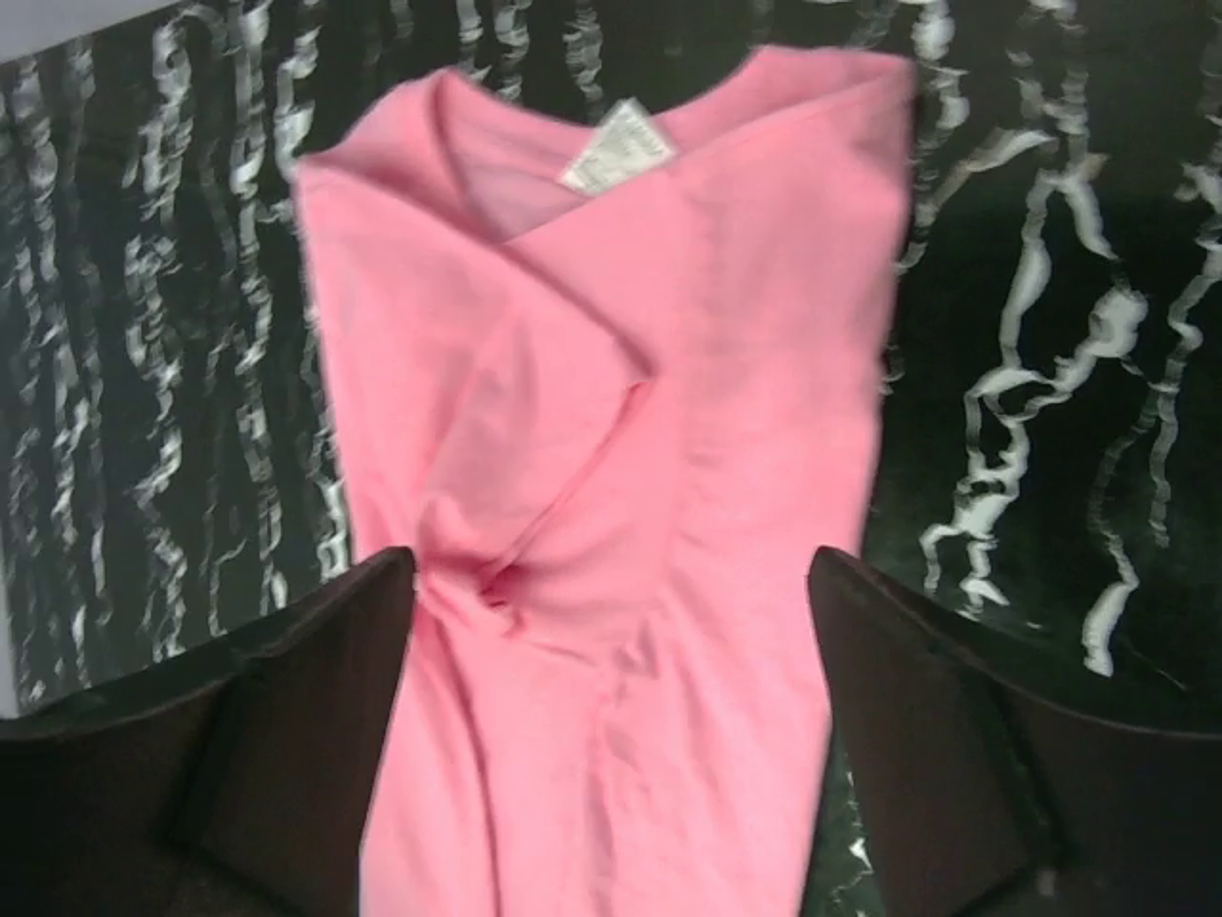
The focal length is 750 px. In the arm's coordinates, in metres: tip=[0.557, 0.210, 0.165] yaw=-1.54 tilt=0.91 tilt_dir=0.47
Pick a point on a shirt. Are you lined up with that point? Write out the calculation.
Shirt: at (728, 381)
Where the gripper would land, going straight down: (803, 492)
Error right in the image ≈ -0.028 m
Error up in the image ≈ 0.041 m
Image right, in the arm's axes = (cos(yaw), sin(yaw)) = (cos(-1.54), sin(-1.54)) = (0.031, -1.000)
Image up, in the arm's axes = (-sin(yaw), cos(yaw)) = (1.000, 0.031)
Move = error right × image right + error up × image up = -0.028 × (0.031, -1.000) + 0.041 × (1.000, 0.031) = (0.040, 0.029) m
Target = tip + move = (0.557, 0.210) + (0.040, 0.029) = (0.597, 0.239) m
Length of the move = √(0.040² + 0.029²) = 0.049 m
Lined up (within 0.02 m)? 0.049 ≥ 0.02, so no
